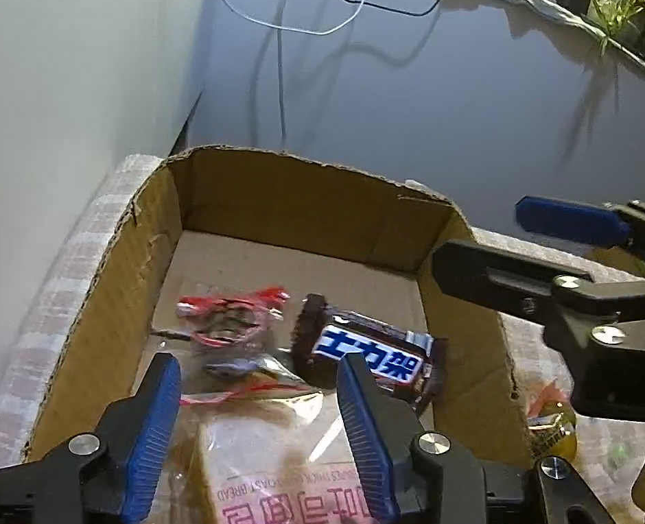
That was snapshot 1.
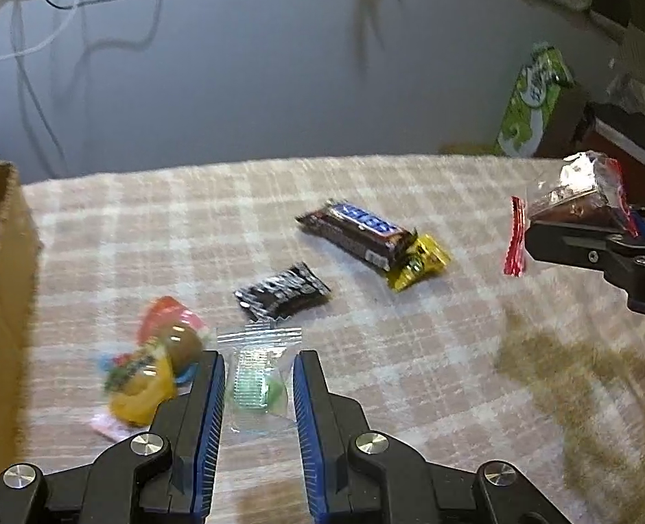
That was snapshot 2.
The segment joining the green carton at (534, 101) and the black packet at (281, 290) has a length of 35 in.
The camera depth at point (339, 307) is 10 in.
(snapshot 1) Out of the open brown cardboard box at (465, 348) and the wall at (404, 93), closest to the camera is the open brown cardboard box.
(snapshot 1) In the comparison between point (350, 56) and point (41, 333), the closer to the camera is point (41, 333).
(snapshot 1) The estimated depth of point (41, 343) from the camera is 7 in.
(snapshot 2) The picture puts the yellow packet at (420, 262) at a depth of 11 in.
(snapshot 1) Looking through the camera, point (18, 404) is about 6 in away.
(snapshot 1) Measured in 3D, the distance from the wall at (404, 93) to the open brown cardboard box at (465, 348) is 22 in.
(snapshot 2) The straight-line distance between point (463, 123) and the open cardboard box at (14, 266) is 37 in.
